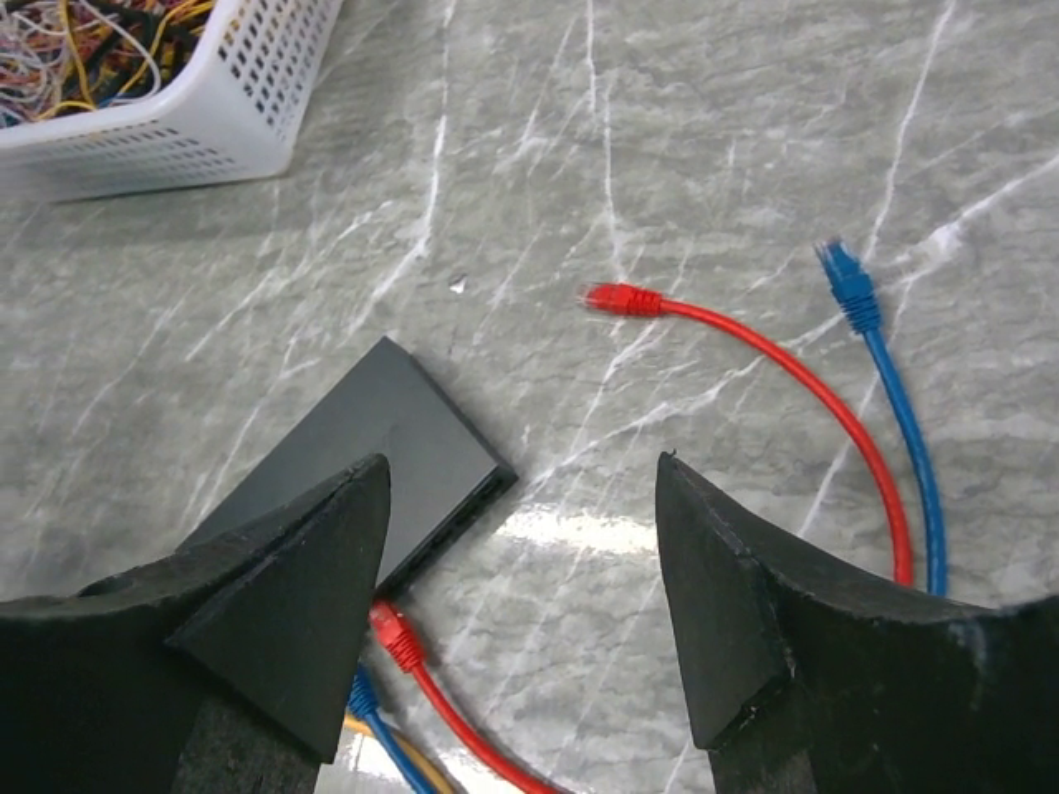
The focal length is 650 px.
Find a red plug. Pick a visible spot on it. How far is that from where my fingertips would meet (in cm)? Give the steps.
Where the fingertips would meet: at (518, 474), depth ≈ 14.9 cm
Red plug: at (619, 298), depth ≈ 31.0 cm
Ahead = object depth - fingertip depth = 31.0 - 14.9 = 16.1 cm
Right of the fingertips ≈ 4.2 cm
Down from the fingertips ≈ -6.3 cm
Straight-line distance = sqrt(ahead^2 + right^2 + down^2) = sqrt(16.1^2 + 4.2^2 + (-6.3)^2) = 17.8 cm
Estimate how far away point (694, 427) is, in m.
0.287
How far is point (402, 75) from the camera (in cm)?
43.7
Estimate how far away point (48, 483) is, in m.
0.425
